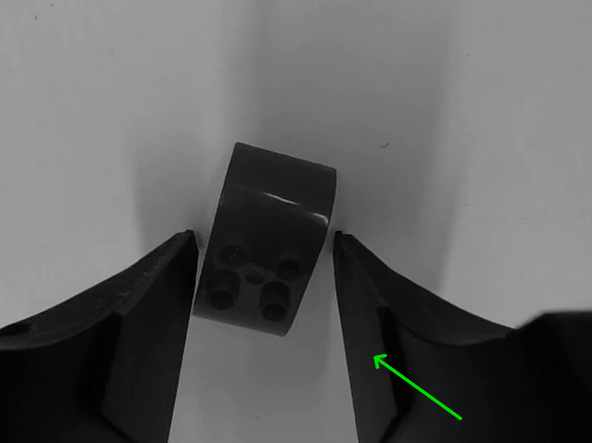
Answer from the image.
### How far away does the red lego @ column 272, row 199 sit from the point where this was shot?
The red lego @ column 272, row 199 has a depth from the camera of 0.124 m.

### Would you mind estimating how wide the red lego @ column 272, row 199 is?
The red lego @ column 272, row 199 measures 0.031 m across.

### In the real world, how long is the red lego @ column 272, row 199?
The estimate for the length of the red lego @ column 272, row 199 is 0.055 m.

